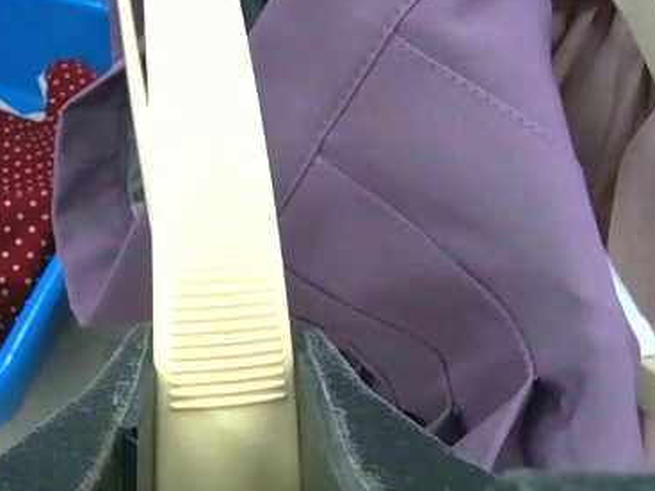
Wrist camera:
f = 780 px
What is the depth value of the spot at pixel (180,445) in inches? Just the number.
4.5

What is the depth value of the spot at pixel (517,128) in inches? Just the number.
8.3

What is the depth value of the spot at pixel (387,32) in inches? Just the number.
8.6

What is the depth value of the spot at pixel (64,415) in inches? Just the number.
3.8

